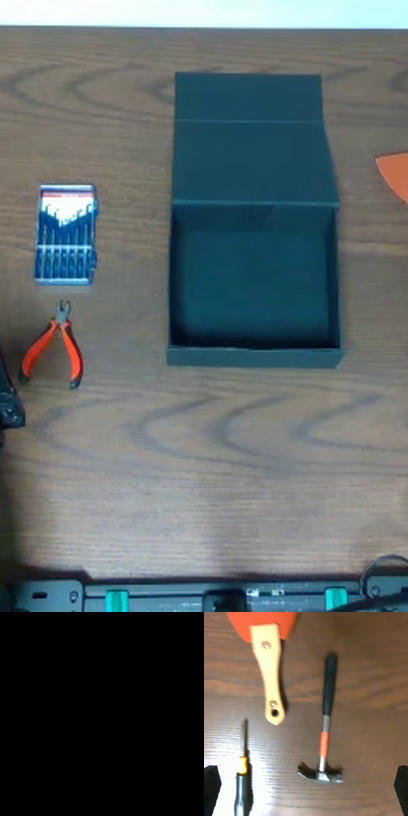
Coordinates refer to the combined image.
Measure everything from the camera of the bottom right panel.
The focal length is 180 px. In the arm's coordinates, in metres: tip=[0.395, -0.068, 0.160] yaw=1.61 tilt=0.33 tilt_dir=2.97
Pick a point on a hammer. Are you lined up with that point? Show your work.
Hammer: pixel (324, 742)
Spot straight below the gripper: (298, 725)
Gap right in the picture ≈ 0.037 m
Gap up in the picture ≈ -0.023 m
Picture right, in the arm's axes = (cos(yaw), sin(yaw)) = (cos(1.61), sin(1.61)) = (-0.039, 0.999)
Picture up, in the arm's axes = (-sin(yaw), cos(yaw)) = (-0.999, -0.039)
Move = gap right × picture right + gap up × picture up = 0.037 × (-0.039, 0.999) + (-0.023) × (-0.999, -0.039) = (0.022, 0.038) m
Target = tip + move = (0.395, -0.068) + (0.022, 0.038) = (0.417, -0.030) m
Length of the move = √(0.022² + 0.038²) = 0.044 m
Lined up (within 0.02 m)? 0.044 ≥ 0.02, so no
